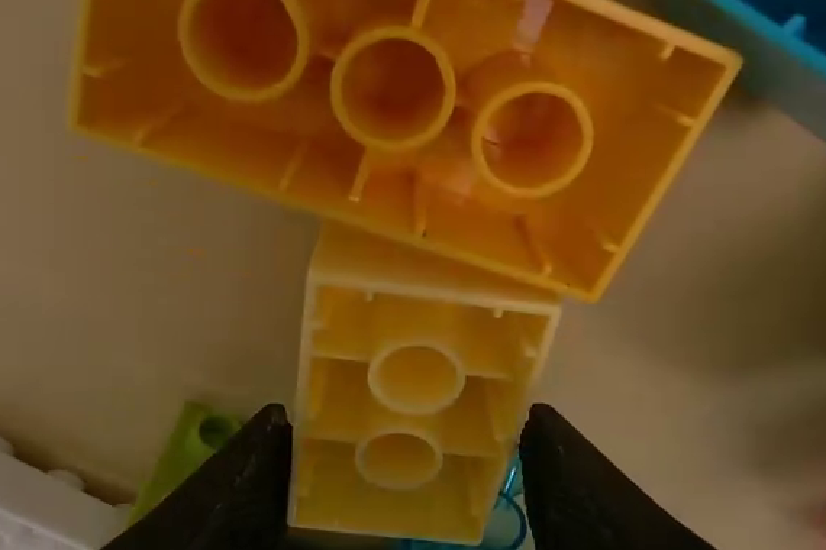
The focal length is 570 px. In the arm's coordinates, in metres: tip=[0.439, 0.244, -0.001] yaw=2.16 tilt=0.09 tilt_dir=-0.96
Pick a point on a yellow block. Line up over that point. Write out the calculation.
Yellow block: pixel (413, 416)
Where the gripper would land: (405, 436)
Offset right in the picture ≈ 0.002 m
Offset up in the picture ≈ 0.012 m
Picture right, in the arm's axes = (cos(yaw), sin(yaw)) = (cos(2.16), sin(2.16)) = (-0.556, 0.831)
Picture up, in the arm's axes = (-sin(yaw), cos(yaw)) = (-0.831, -0.556)
Move = offset right · picture right + offset up · picture up = 0.002 · (-0.556, 0.831) + 0.012 · (-0.831, -0.556) = (-0.011, -0.005) m
Target = tip + move = (0.439, 0.244) + (-0.011, -0.005) = (0.428, 0.239) m
Distance to move = √((-0.011)² + (-0.005)²) = 0.012 m
Lined up already (within 0.02 m)? 0.012 < 0.02, so yes
